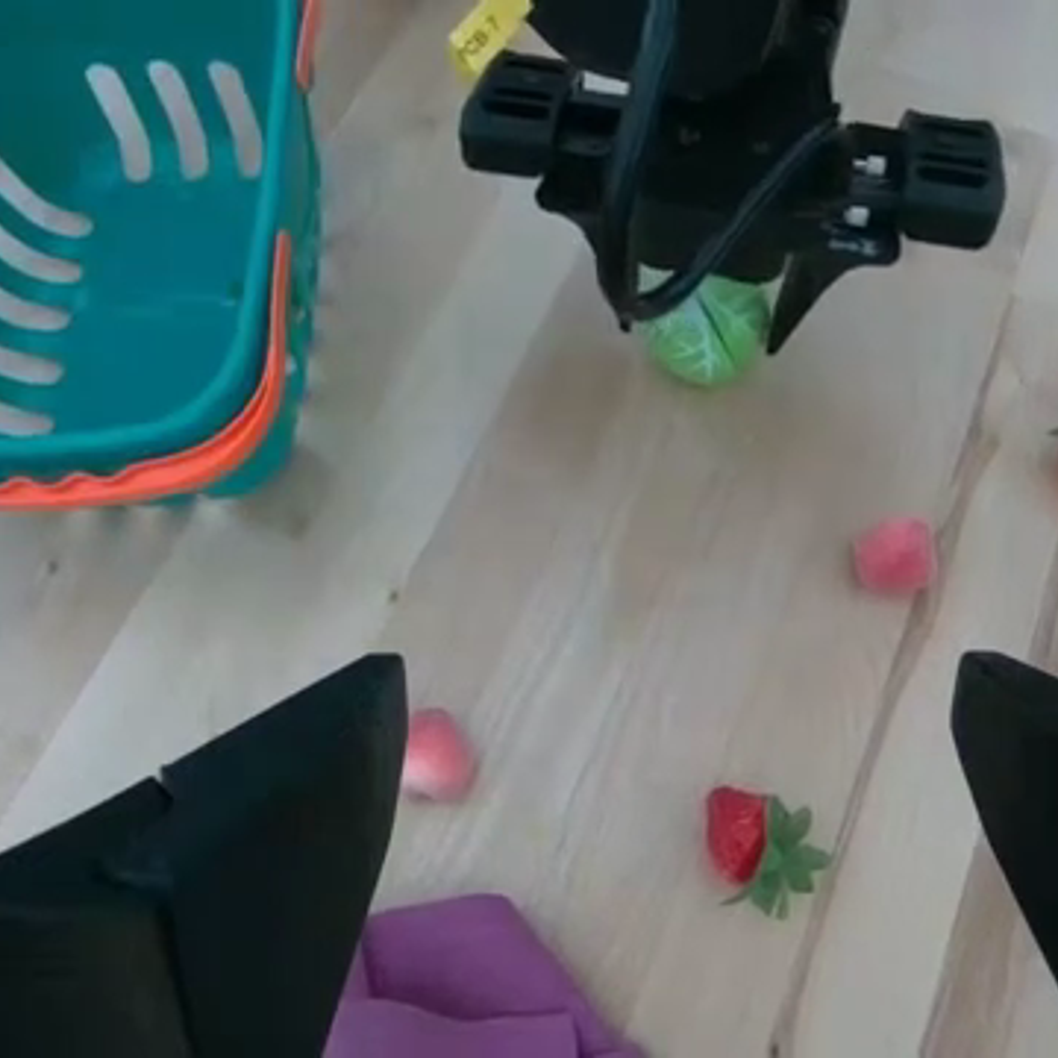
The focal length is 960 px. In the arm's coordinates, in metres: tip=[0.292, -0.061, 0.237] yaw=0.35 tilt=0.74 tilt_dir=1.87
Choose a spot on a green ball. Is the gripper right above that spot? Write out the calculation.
Green ball: pixel (709, 336)
Spot straight below the gripper: (604, 859)
Gap right in the picture ≈ 0.041 m
Gap up in the picture ≈ 0.195 m
Picture right, in the arm's axes = (cos(yaw), sin(yaw)) = (cos(0.35), sin(0.35)) = (0.939, 0.343)
Picture up, in the arm's axes = (-sin(yaw), cos(yaw)) = (-0.343, 0.939)
Move = gap right × picture right + gap up × picture up = 0.041 × (0.939, 0.343) + 0.195 × (-0.343, 0.939) = (-0.028, 0.197) m
Target = tip + move = (0.292, -0.061) + (-0.028, 0.197) = (0.264, 0.136) m
Distance to move = √((-0.028)² + 0.197²) = 0.199 m
Lined up (within 0.02 m)? 0.199 ≥ 0.02, so no
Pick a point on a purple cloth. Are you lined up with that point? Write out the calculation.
Purple cloth: pixel (462, 988)
Spot straight below the gripper: (604, 859)
Gap right in the picture ≈ -0.047 m
Gap up in the picture ≈ -0.040 m
Picture right, in the arm's axes = (cos(yaw), sin(yaw)) = (cos(0.35), sin(0.35)) = (0.939, 0.343)
Picture up, in the arm's axes = (-sin(yaw), cos(yaw)) = (-0.343, 0.939)
Move = gap right × picture right + gap up × picture up = -0.047 × (0.939, 0.343) + (-0.040) × (-0.343, 0.939) = (-0.030, -0.054) m
Target = tip + move = (0.292, -0.061) + (-0.030, -0.054) = (0.262, -0.115) m
Distance to move = √((-0.030)² + (-0.054)²) = 0.062 m
Lined up (within 0.02 m)? 0.062 ≥ 0.02, so no
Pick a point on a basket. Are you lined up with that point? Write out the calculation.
Basket: pixel (45, 324)
Spot straight below the gripper: (604, 859)
Gap right in the picture ≈ -0.242 m
Gap up in the picture ≈ 0.219 m
Picture right, in the arm's axes = (cos(yaw), sin(yaw)) = (cos(0.35), sin(0.35)) = (0.939, 0.343)
Picture up, in the arm's axes = (-sin(yaw), cos(yaw)) = (-0.343, 0.939)
Move = gap right × picture right + gap up × picture up = -0.242 × (0.939, 0.343) + 0.219 × (-0.343, 0.939) = (-0.302, 0.123) m
Target = tip + move = (0.292, -0.061) + (-0.302, 0.123) = (-0.010, 0.062) m
Distance to move = √((-0.302)² + 0.123²) = 0.326 m
Lined up (within 0.02 m)? 0.326 ≥ 0.02, so no
